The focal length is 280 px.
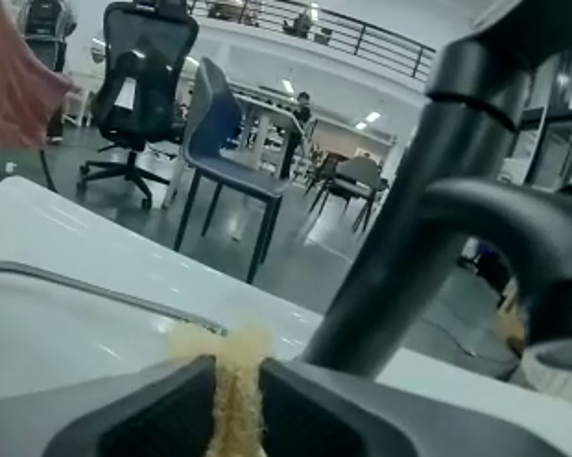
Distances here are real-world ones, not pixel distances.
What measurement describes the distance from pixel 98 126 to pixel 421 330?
2.048m

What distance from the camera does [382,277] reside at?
0.384 feet

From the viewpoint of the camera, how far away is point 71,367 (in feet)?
0.300

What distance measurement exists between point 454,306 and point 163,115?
2.397m

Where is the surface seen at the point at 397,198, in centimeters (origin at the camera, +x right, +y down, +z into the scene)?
(4.8, -1.3, 11.8)

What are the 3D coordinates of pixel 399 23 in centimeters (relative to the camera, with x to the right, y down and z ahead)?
(224.9, -377.2, 444.1)

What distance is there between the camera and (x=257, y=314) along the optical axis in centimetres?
17.3

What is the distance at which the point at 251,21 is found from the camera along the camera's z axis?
15.059 ft

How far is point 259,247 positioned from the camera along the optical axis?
1.102 m

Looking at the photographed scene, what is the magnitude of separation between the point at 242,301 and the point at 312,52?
18.205ft

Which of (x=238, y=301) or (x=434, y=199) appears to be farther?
(x=238, y=301)

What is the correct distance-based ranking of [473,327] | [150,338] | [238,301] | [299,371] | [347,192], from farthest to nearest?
[347,192], [473,327], [238,301], [150,338], [299,371]

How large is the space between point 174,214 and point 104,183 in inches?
21.00

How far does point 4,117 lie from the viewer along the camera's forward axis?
67.9cm

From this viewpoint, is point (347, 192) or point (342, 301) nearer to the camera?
point (342, 301)

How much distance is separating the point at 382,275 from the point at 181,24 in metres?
1.451

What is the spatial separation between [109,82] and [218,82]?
656 mm

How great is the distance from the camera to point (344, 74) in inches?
188.31

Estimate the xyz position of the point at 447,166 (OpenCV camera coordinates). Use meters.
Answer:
(0.062, -0.023, 0.101)

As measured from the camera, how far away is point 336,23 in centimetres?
452.5

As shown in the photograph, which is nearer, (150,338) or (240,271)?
(150,338)

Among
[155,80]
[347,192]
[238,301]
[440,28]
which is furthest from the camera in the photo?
[440,28]

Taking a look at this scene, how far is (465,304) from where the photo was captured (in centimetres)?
218.3
